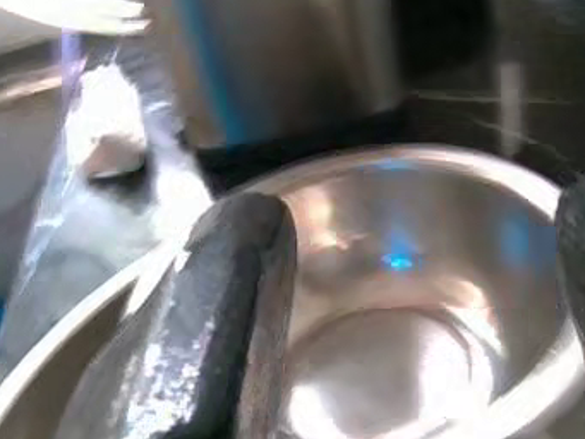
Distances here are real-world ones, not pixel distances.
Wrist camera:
point-to-point distance point (532, 230)–point (105, 311) - 12.5 centimetres
more distant: point (18, 4) or point (412, 393) - point (18, 4)
greater camera distance (point (338, 342), point (532, 230)) - point (338, 342)
depth to point (105, 311) - 20.5 centimetres
